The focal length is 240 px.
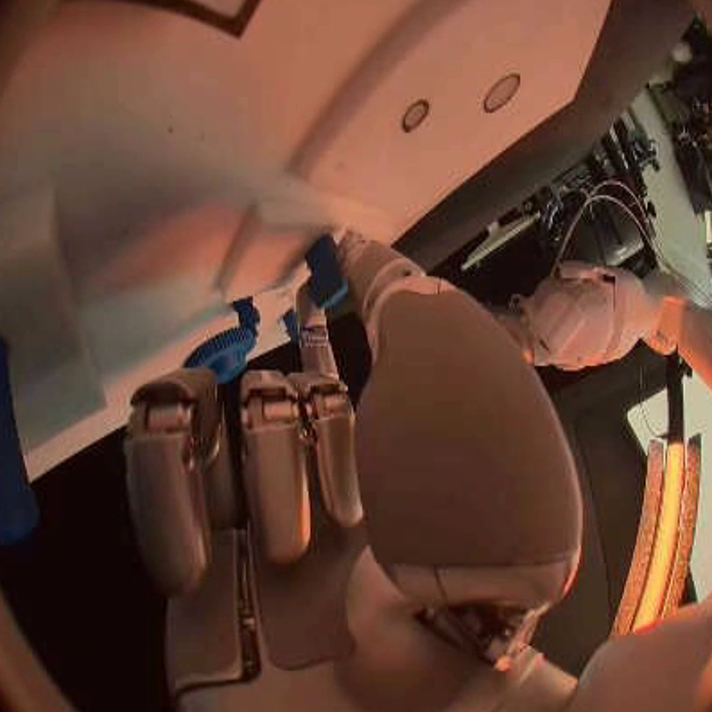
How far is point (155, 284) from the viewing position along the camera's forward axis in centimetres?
7.5

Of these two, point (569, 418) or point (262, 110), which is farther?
point (569, 418)

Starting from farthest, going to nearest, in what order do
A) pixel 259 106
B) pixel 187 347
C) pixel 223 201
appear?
pixel 187 347 > pixel 223 201 > pixel 259 106

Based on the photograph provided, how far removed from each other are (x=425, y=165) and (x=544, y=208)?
1.443 meters

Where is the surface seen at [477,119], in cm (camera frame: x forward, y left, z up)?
(9.0, -6.1, 9.6)

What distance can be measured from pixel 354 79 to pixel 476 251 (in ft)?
5.387

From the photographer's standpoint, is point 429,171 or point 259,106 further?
point 429,171

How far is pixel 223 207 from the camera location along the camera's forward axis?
70 mm

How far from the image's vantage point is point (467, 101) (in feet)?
0.242

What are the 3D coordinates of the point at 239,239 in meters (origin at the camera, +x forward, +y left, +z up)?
(0.090, 0.049, 0.038)

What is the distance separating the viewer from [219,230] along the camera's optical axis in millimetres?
79

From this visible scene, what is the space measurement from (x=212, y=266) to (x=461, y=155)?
5.76 inches

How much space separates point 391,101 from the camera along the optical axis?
0.203ft

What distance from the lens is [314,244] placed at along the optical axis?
4.85 inches

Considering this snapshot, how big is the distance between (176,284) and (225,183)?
45 millimetres

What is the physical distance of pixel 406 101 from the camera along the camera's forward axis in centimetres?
6.4

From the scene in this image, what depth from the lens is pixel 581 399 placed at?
1.807m

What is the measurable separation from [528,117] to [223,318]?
234 mm

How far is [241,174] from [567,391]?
3.127 meters

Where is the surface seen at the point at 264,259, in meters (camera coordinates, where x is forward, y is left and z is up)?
(0.106, 0.043, 0.036)

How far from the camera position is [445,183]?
14.8 cm

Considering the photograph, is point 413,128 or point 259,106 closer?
point 259,106

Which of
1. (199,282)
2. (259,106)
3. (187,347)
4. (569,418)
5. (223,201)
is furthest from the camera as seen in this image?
(569,418)
